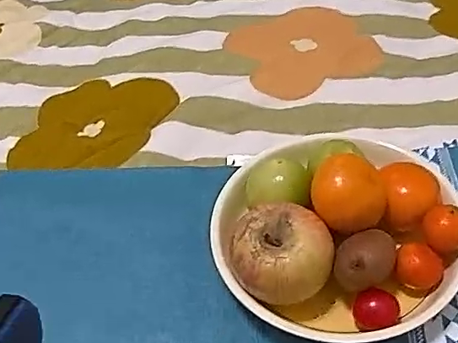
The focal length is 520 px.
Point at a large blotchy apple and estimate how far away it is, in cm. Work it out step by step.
Position in the image: (281, 252)
Endpoints: (245, 210), (317, 295)
Apparent size = sqrt((317 - 245)**2 + (295 - 210)**2) = 111 px
Physical size ~ 7.6 cm
Depth = focal length * physical size / apparent size = 520 * 7.6 / 111 = 35.6 cm
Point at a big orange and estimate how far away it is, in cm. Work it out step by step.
Position in the image: (347, 190)
Endpoints: (336, 153), (357, 231)
Apparent size = sqrt((357 - 336)**2 + (231 - 153)**2) = 81 px
Physical size ~ 5.7 cm
Depth = focal length * physical size / apparent size = 520 * 5.7 / 81 = 36.6 cm
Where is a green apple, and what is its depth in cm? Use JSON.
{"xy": [278, 181], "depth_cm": 39.3}
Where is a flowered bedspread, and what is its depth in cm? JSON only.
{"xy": [128, 51], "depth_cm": 96.7}
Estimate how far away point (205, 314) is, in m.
0.371
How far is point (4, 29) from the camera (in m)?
1.059
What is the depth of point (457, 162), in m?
0.460
